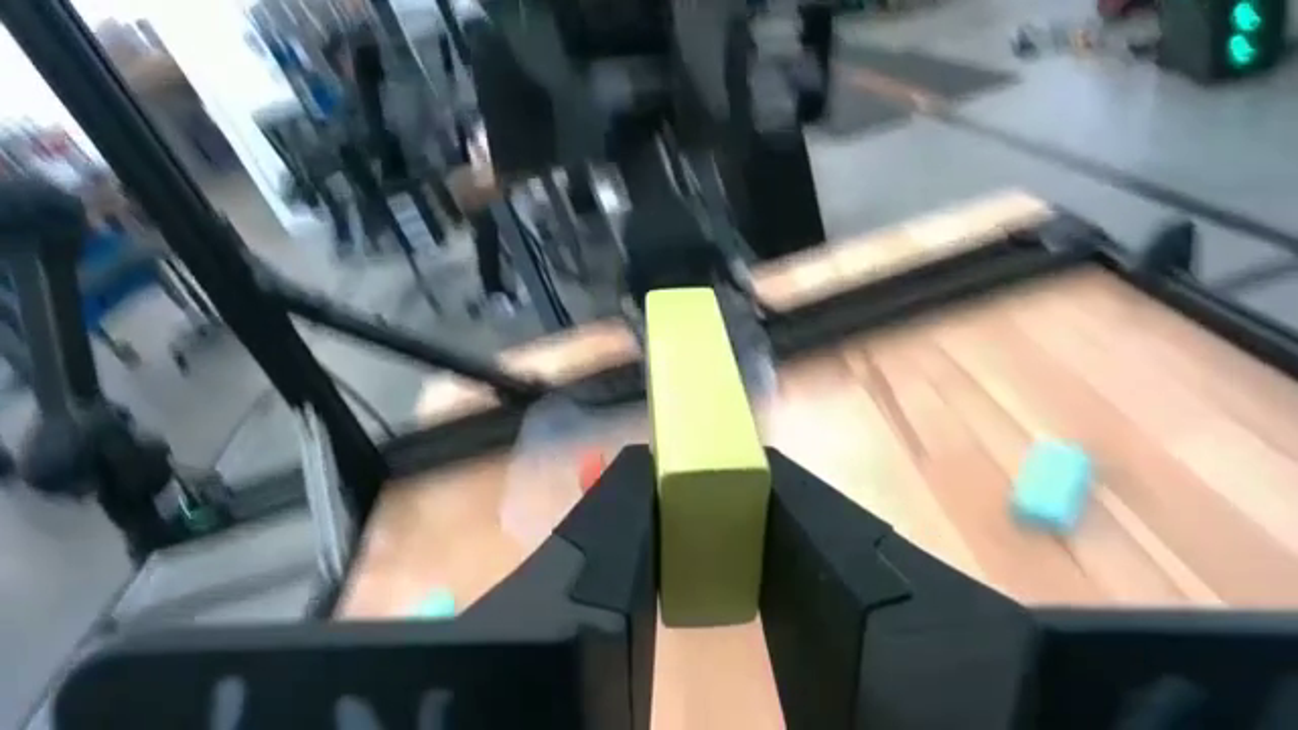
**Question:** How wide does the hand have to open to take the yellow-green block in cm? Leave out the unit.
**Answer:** 1.5

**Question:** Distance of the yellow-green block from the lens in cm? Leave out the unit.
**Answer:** 8.4

